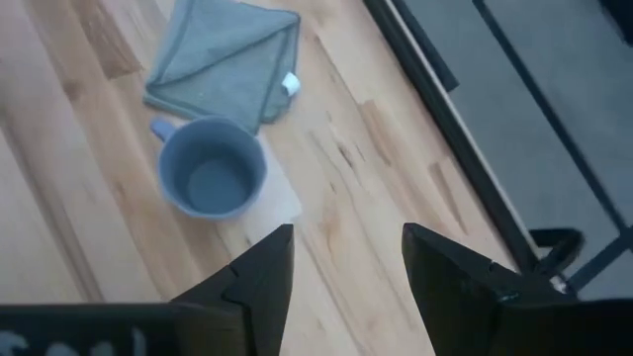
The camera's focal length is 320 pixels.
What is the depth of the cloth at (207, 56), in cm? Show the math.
Actual size ~ 14.7 cm
Opposite edges: (161, 46), (285, 75)
Apparent size = sqrt((285 - 161)**2 + (75 - 46)**2) = 127 px
Distance from the camera = focal length * actual size / apparent size = 320 * 14.7 / 127 = 37.0 cm
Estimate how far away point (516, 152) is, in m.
1.588
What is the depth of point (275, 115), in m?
0.391
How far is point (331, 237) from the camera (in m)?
0.382
